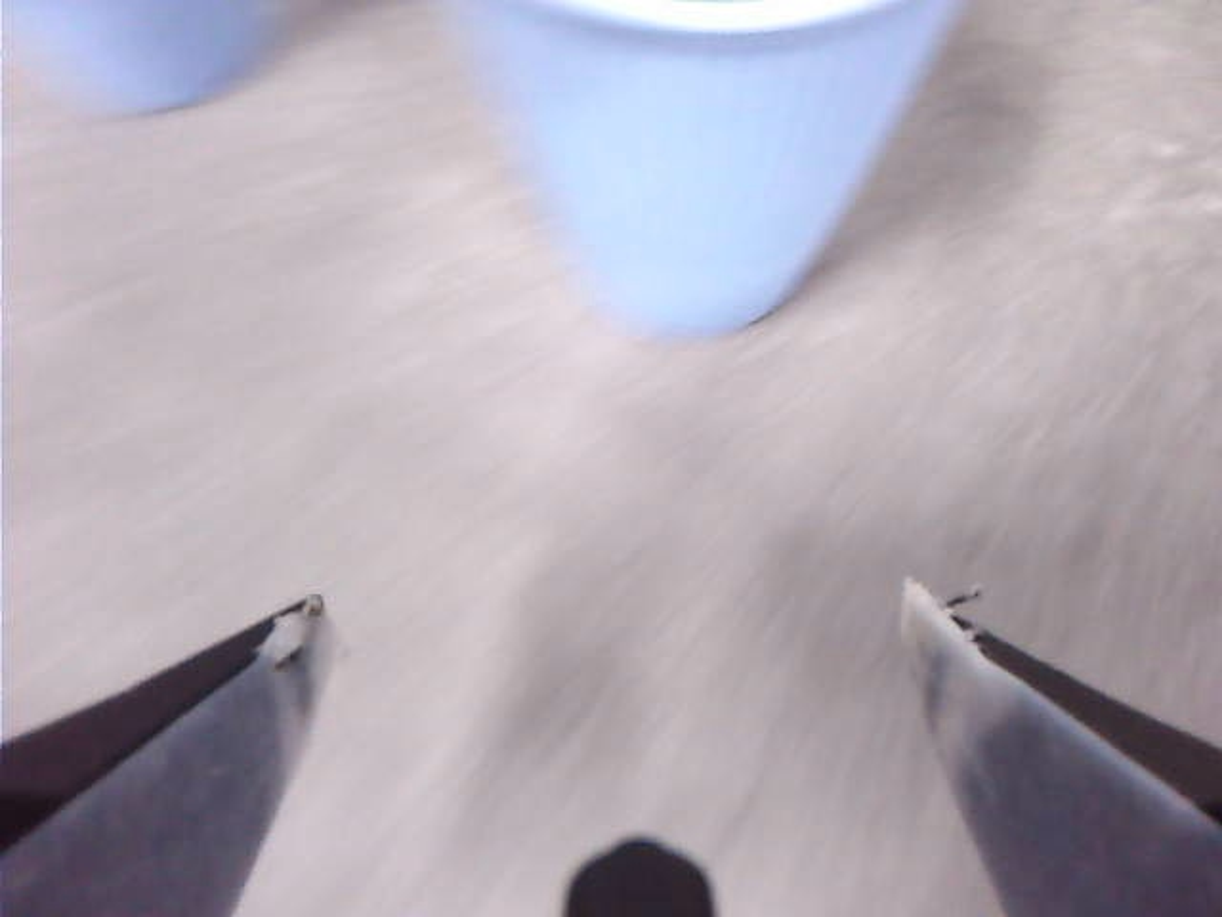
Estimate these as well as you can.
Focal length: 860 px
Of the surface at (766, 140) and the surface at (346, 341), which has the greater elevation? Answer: the surface at (766, 140)
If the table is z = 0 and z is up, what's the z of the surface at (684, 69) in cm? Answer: 10.6 centimeters
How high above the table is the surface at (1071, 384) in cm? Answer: 0.0 centimeters
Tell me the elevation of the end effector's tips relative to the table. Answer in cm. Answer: 5.0 centimeters
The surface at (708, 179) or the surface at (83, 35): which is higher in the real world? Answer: the surface at (708, 179)
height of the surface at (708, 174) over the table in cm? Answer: 8.3 centimeters
